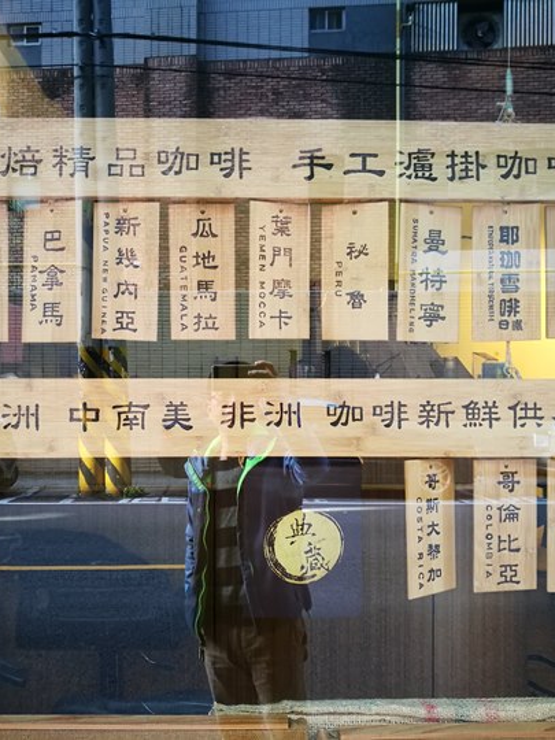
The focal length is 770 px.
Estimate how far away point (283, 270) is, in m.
1.24
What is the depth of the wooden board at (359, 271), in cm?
125.4
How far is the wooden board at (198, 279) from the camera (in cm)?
124.9
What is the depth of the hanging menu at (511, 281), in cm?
125.9
